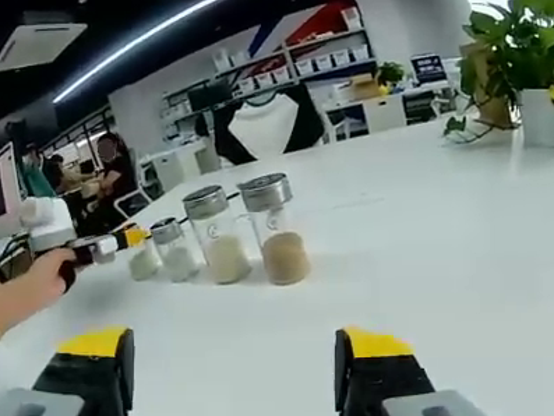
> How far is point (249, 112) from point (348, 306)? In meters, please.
about 1.109 m
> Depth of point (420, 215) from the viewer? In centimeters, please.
about 39.8 cm
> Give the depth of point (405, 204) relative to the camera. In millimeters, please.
about 447 mm
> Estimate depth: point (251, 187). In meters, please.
about 0.321 m
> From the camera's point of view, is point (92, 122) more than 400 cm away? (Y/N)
Y
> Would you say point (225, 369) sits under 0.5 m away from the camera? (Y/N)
Y
